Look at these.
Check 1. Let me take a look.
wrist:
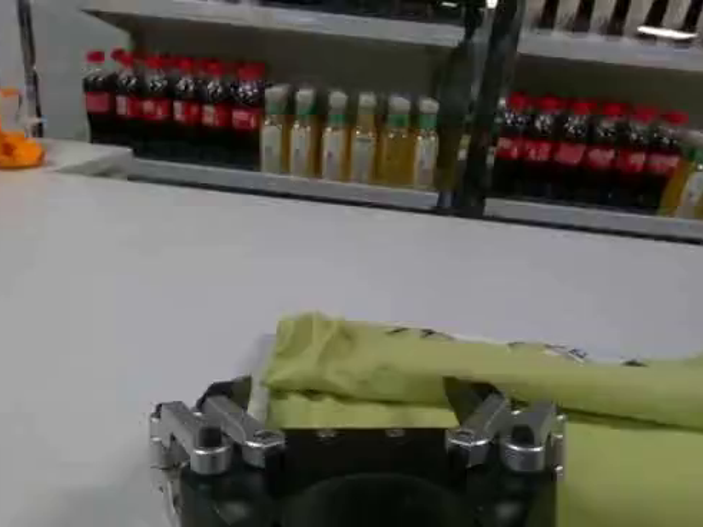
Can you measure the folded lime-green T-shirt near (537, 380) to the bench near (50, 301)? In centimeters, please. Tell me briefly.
Somewhere around 29.9 cm.
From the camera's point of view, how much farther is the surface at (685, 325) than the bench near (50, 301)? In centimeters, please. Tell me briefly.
The surface at (685, 325) sits 9.7 cm further back.
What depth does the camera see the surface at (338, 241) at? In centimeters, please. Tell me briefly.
Estimated at 48.5 cm.
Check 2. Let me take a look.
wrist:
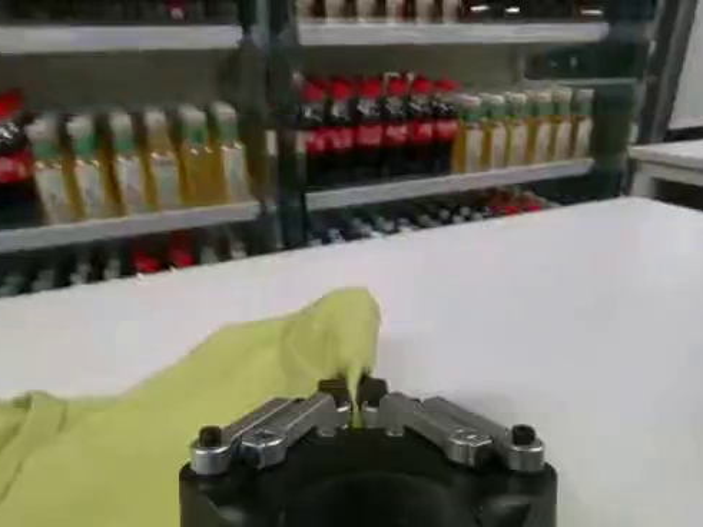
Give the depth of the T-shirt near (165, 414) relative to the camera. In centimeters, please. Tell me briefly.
About 29.1 cm from the camera.
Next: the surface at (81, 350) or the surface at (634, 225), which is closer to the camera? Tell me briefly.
Should be the surface at (81, 350).
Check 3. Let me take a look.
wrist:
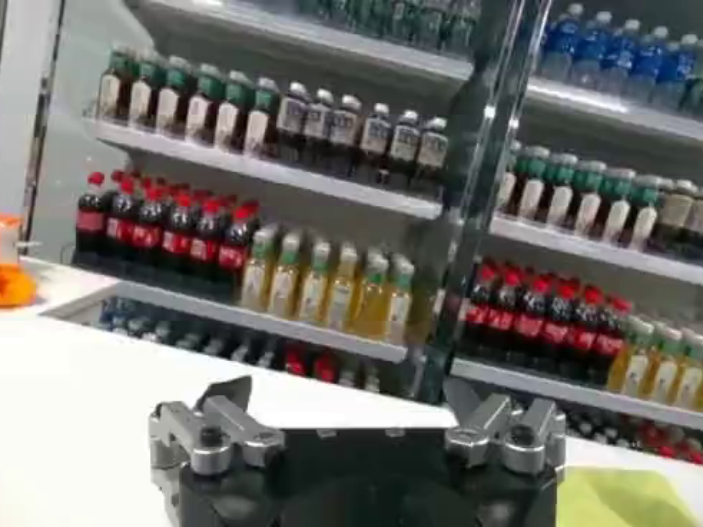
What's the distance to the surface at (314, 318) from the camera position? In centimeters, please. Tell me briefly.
116.8 cm or so.
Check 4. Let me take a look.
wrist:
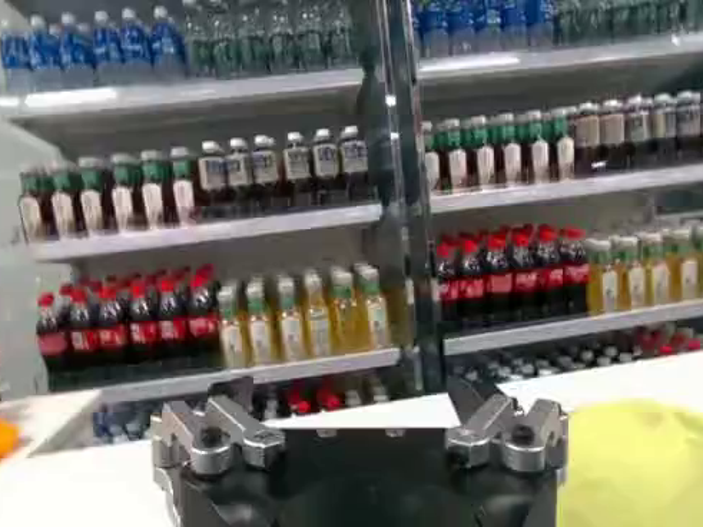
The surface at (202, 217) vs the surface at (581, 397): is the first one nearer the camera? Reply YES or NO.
NO.
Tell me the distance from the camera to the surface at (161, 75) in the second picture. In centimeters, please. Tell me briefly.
Depth: 116.8 cm.
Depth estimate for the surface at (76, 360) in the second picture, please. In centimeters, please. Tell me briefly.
Estimated at 36.9 cm.
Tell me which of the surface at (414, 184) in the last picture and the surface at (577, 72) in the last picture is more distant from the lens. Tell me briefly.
Looks like the surface at (577, 72) in the last picture.
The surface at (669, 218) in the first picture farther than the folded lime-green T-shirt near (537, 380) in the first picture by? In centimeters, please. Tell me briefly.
It's 89.7 cm deeper.
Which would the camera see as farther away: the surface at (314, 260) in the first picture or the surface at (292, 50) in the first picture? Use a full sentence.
The surface at (292, 50) in the first picture is the farther one.
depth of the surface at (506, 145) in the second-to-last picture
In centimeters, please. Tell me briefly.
It's roughly 105.4 cm from the lens.
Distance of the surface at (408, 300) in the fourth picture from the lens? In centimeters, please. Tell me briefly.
109.9 cm.
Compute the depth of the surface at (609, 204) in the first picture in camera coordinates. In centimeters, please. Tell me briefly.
Estimated at 116.6 cm.
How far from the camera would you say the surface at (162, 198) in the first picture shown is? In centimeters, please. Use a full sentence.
The surface at (162, 198) in the first picture shown sits about 56.4 cm away.
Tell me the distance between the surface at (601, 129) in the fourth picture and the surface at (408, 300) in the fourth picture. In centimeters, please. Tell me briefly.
Estimated: 72.2 cm.
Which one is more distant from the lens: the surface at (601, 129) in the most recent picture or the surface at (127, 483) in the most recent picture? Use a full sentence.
I'd go with the surface at (601, 129) in the most recent picture.
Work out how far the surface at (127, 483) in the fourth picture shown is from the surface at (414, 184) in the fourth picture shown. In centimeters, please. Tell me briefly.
The distance is about 82.1 cm.
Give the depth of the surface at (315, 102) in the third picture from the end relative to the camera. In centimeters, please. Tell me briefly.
That's 107.2 cm.
